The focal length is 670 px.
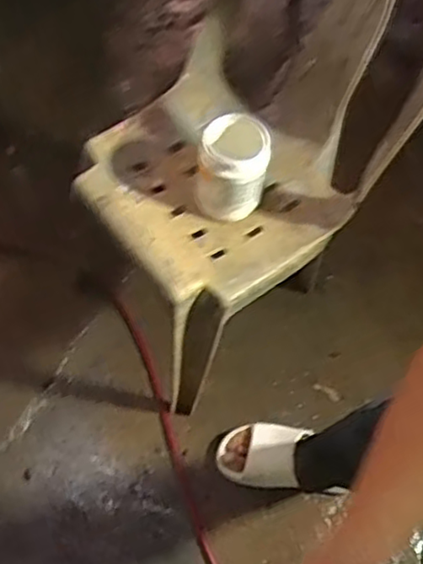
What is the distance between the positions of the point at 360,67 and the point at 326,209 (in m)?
0.21

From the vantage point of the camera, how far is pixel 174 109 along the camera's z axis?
1188mm

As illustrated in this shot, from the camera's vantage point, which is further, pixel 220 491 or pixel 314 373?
pixel 314 373

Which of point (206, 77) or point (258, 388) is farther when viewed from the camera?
point (258, 388)

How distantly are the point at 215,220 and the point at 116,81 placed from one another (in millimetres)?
845

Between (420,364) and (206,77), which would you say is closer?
(420,364)

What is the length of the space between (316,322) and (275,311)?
98 millimetres

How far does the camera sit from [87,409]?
1321mm

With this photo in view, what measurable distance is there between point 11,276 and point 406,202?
890 millimetres

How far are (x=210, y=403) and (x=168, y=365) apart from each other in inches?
4.74

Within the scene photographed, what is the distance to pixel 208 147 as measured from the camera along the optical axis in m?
1.05

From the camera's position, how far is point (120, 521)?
122.1cm

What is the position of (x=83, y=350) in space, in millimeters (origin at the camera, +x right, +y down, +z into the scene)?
(-265, 143, 1359)

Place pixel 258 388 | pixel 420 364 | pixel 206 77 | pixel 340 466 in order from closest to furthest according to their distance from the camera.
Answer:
pixel 420 364 → pixel 340 466 → pixel 206 77 → pixel 258 388

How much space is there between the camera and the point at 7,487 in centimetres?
123.4

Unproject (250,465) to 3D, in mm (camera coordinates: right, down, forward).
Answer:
(74, 350, 1240)

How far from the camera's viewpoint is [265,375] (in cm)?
139.1

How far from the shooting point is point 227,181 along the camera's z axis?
1.02 m

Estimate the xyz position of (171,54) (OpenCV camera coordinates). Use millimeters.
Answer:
(-115, -601, 1904)

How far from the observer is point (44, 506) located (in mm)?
1231

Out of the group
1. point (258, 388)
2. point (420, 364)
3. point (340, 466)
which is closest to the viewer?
point (420, 364)

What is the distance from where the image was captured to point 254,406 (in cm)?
135.2

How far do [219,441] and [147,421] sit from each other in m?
0.15
